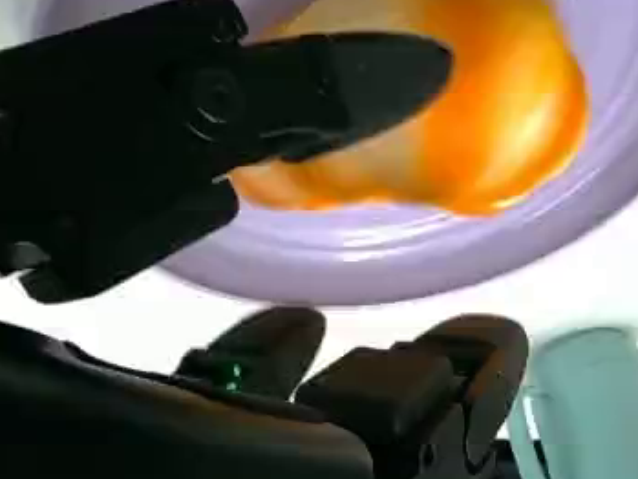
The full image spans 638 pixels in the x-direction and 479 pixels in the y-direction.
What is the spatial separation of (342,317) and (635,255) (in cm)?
14.0

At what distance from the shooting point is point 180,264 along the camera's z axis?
0.804ft

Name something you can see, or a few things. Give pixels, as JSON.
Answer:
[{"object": "bread", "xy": [441, 103]}]

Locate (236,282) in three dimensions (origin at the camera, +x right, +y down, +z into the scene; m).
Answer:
(-0.029, 0.016, 0.261)

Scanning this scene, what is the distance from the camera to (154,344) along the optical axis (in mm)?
336

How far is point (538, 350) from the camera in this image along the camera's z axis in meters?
0.39

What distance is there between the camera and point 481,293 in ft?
1.10

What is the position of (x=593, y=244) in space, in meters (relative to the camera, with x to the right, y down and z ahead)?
(0.122, 0.002, 0.310)

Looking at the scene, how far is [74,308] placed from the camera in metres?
0.30

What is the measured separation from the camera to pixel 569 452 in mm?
352

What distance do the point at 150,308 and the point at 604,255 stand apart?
203 millimetres

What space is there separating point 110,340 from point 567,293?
21.7 centimetres

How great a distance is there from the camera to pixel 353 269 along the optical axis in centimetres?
27.8

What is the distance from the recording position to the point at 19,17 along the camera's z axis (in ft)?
0.64
